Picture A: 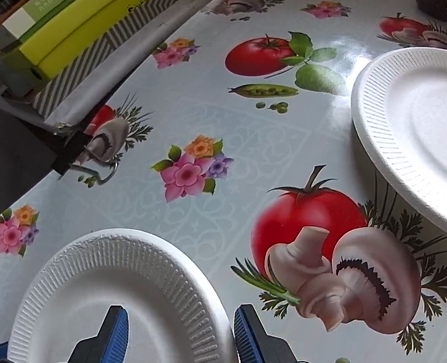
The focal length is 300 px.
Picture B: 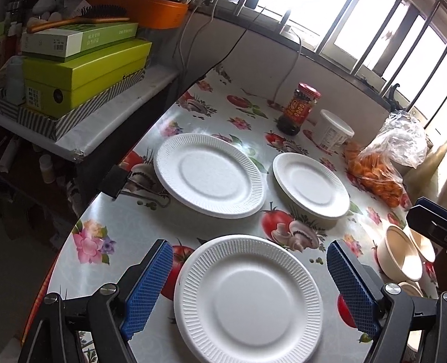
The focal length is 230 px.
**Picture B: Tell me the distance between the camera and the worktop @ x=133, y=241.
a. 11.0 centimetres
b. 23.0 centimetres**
b. 23.0 centimetres

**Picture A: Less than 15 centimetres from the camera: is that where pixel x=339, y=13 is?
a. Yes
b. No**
b. No

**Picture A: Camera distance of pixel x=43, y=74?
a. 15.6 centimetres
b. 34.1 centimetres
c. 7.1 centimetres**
b. 34.1 centimetres

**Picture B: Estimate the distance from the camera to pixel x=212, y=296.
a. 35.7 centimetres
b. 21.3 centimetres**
b. 21.3 centimetres

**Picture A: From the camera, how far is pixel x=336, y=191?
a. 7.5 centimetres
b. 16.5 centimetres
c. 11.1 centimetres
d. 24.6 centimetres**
b. 16.5 centimetres

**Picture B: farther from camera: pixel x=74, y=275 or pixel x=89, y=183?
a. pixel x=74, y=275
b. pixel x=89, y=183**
b. pixel x=89, y=183

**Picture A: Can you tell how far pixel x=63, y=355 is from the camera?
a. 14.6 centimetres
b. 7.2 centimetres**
a. 14.6 centimetres

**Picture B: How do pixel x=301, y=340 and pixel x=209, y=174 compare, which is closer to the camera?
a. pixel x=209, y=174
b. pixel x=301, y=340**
b. pixel x=301, y=340

